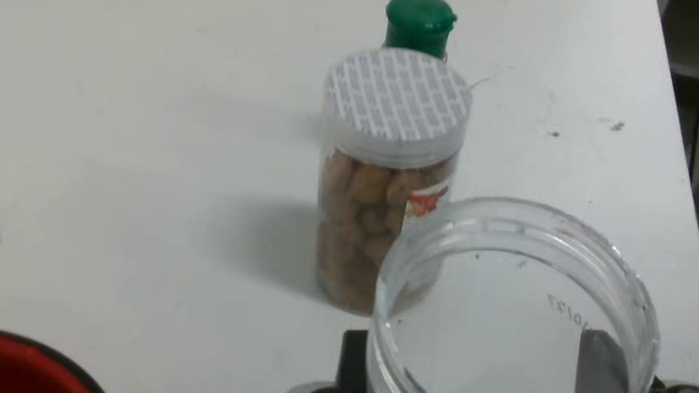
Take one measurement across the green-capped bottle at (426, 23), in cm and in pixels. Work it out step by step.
Physical span ≈ 3.5 cm
Edge pixels: (387, 15), (450, 29)
Span in pixels = sqrt((450 - 387)^2 + (29 - 15)^2) = 65 px
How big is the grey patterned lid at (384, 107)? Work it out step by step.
Physical span ≈ 6.1 cm
Edge pixels: (325, 107), (469, 107)
Span in pixels = 469 - 325 = 144 px
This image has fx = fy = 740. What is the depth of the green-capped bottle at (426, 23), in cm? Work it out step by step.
Distance = focal length * physical span / span in pixels = 740 * 3.5 / 65 = 39.8 cm
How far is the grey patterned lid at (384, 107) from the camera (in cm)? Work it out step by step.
Distance = focal length * physical span / span in pixels = 740 * 6.1 / 144 = 31.3 cm
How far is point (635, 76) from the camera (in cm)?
56.4
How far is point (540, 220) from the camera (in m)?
0.189
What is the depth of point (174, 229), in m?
0.419
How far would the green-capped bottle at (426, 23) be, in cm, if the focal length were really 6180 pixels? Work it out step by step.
Distance = focal length * physical span / span in pixels = 6180 * 3.5 / 65 = 332.8 cm
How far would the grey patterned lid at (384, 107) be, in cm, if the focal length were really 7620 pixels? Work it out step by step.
Distance = focal length * physical span / span in pixels = 7620 * 6.1 / 144 = 322.8 cm
